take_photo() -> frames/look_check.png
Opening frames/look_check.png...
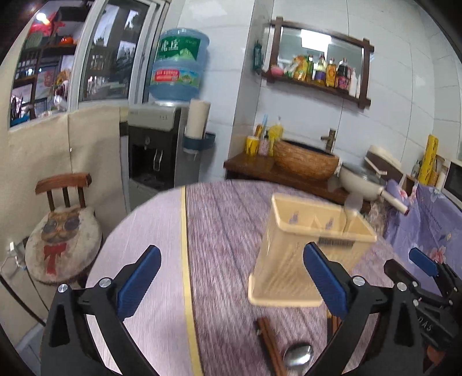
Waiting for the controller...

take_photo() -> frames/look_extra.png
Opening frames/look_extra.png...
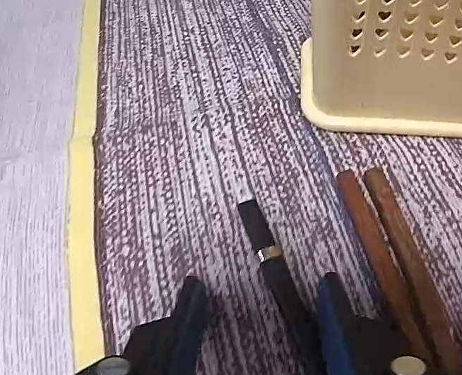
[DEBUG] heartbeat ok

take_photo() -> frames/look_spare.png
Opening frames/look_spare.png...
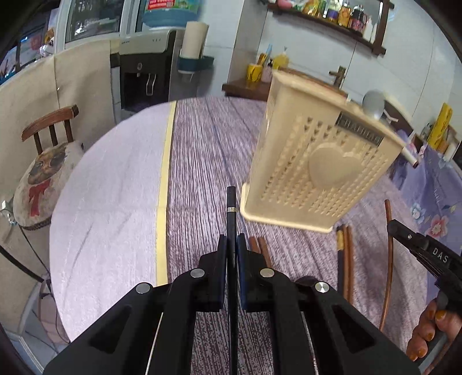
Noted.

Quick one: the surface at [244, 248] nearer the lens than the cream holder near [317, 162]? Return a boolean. true
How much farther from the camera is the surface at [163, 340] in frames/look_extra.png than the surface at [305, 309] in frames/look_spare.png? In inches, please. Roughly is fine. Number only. 1
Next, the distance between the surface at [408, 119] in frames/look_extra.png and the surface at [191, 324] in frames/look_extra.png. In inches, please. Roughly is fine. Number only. 5
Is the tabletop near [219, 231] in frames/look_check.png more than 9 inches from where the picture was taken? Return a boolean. true
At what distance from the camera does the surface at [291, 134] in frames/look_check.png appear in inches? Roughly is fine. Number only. 44
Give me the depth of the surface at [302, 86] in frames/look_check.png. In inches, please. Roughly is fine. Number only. 38
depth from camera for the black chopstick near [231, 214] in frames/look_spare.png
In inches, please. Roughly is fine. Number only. 5
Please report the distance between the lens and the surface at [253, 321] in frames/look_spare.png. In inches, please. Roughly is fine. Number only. 5
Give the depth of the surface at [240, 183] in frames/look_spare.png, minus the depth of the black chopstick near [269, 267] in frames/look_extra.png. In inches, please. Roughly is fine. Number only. 4
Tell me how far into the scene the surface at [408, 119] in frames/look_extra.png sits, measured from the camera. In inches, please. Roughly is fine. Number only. 6
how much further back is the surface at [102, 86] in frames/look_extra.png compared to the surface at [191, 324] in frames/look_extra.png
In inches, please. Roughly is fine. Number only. 4
